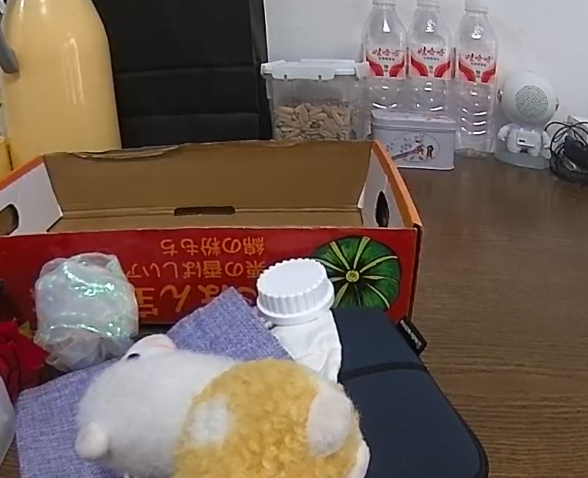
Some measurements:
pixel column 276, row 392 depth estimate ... 17.8 centimeters
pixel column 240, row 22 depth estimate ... 68.0 centimeters
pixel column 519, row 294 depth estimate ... 39.7 centimeters
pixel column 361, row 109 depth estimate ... 72.0 centimeters
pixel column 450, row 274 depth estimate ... 42.6 centimeters
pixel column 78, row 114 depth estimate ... 61.9 centimeters
